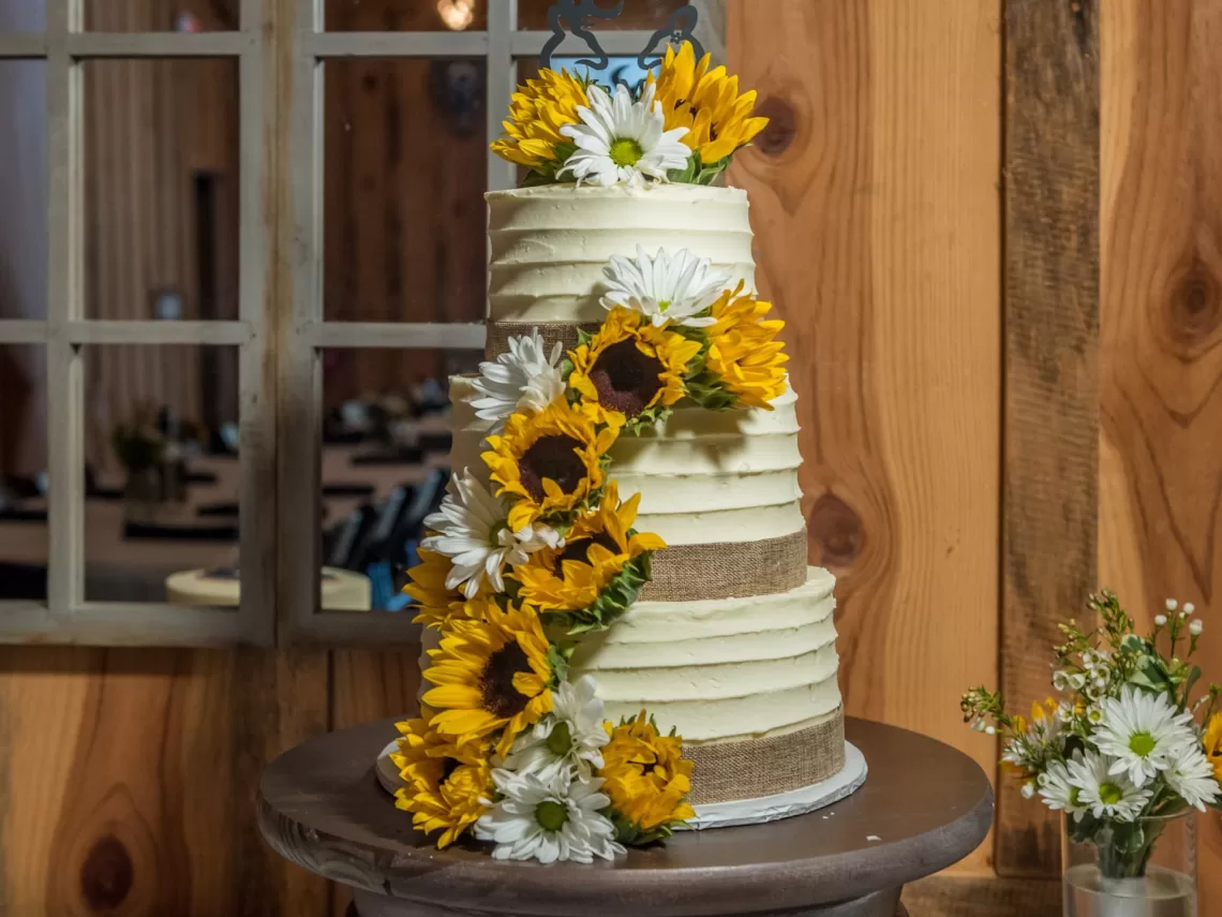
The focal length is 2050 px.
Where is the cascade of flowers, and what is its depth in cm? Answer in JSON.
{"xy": [564, 573], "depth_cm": 120.2}
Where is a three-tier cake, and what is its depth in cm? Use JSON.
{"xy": [622, 504], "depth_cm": 122.1}
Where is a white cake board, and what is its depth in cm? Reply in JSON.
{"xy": [723, 811], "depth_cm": 122.4}
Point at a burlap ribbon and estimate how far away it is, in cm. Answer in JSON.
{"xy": [727, 570], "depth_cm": 125.0}
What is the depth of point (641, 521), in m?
1.233
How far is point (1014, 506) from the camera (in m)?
1.593
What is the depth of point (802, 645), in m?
1.270
